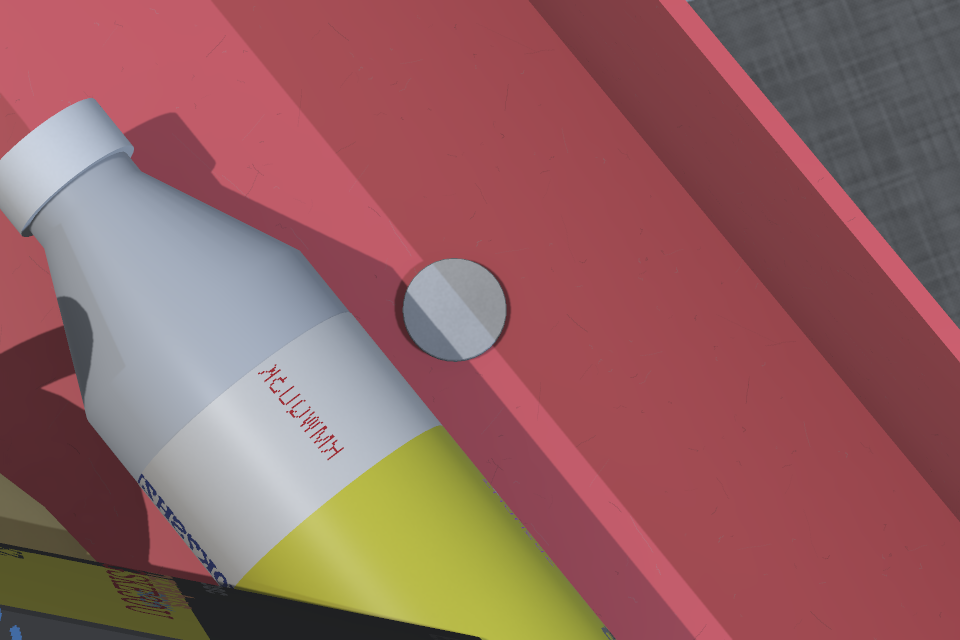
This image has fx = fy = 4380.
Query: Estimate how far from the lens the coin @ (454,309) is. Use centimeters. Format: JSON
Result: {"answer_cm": 94.4}
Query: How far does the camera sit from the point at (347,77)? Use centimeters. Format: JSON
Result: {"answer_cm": 95.4}
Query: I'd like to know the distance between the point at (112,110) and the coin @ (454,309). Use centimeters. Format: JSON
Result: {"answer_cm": 8.6}
